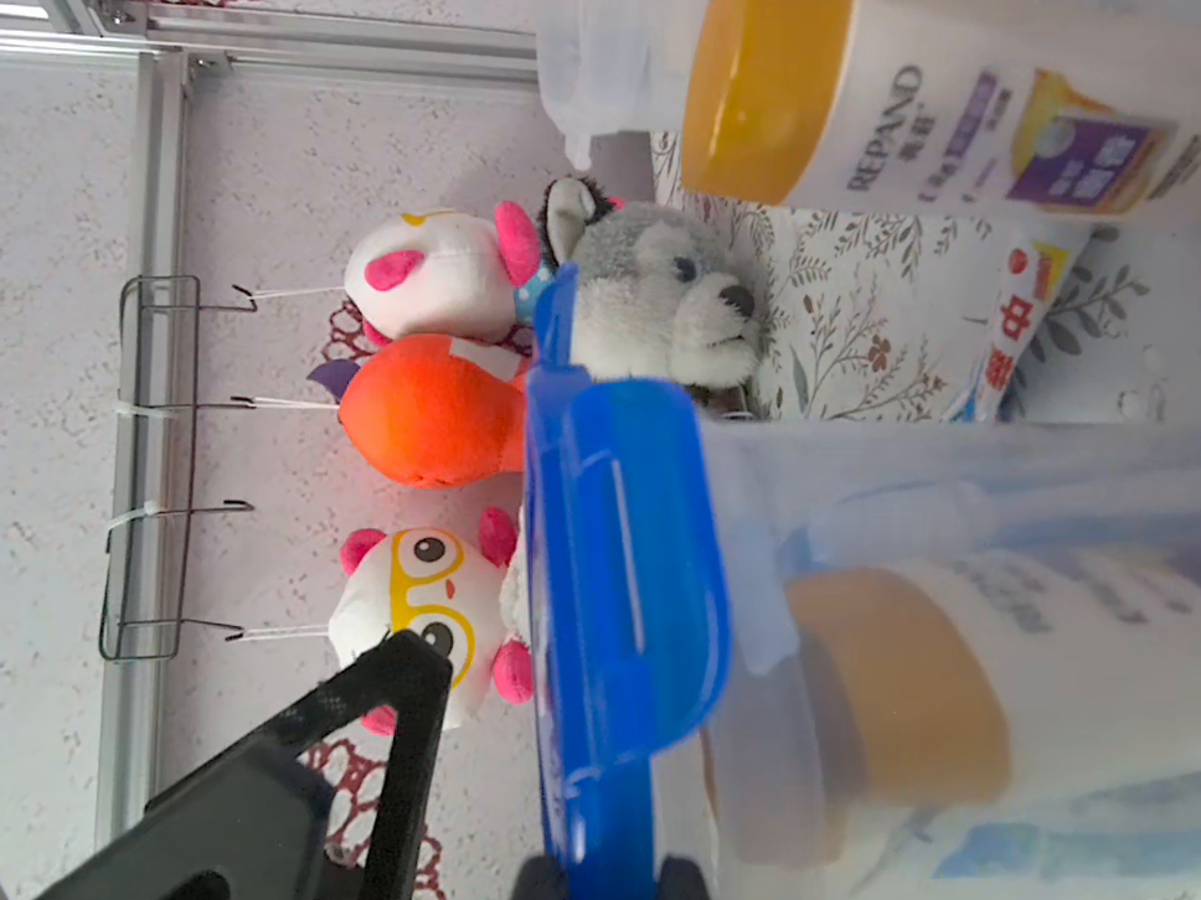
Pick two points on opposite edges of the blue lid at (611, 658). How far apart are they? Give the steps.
Physical span ≈ 2.1 cm
Edges: (538, 663), (728, 652)
Apparent span = √((728 - 538)² + (663 - 652)²) = 190 px
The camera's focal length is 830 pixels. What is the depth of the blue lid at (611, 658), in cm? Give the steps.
Depth = focal length × physical span / apparent span = 830 × 2.1 / 190 = 9.2 cm
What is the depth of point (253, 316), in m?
0.626
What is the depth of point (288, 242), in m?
0.650
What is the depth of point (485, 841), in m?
0.595
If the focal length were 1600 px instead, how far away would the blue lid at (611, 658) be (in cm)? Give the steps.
Depth = focal length × physical span / apparent span = 1600 × 2.1 / 190 = 17.7 cm
